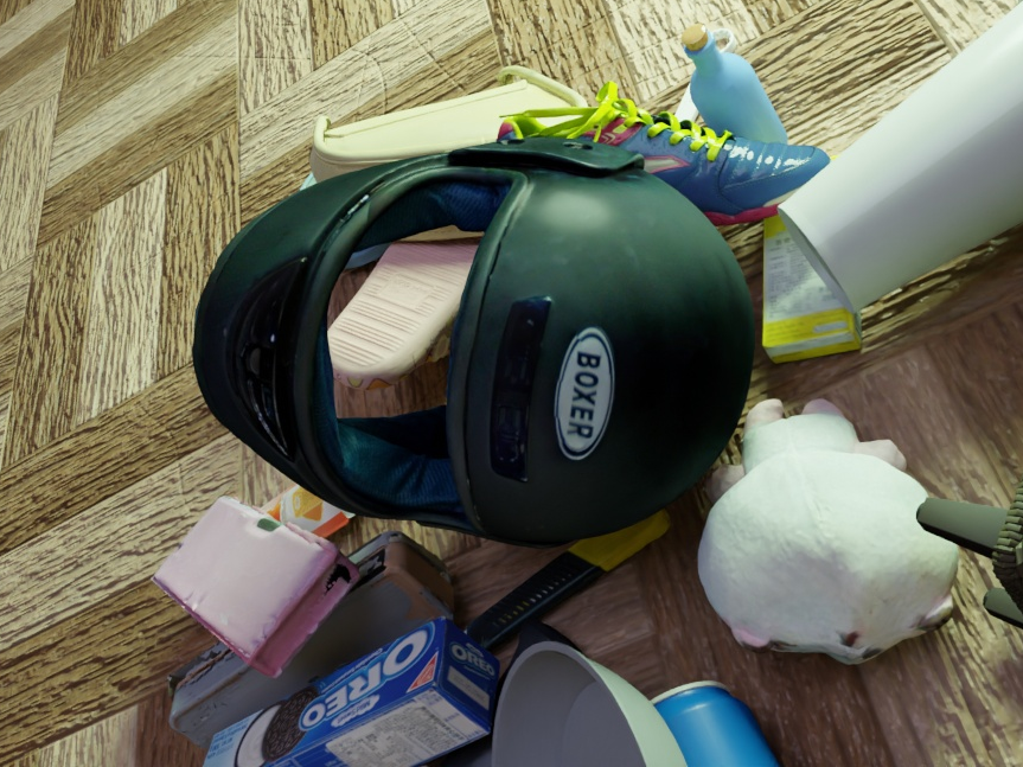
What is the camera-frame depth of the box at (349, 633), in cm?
76.4
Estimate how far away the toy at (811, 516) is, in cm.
62.1
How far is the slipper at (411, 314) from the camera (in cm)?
88.1
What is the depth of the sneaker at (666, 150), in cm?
75.5
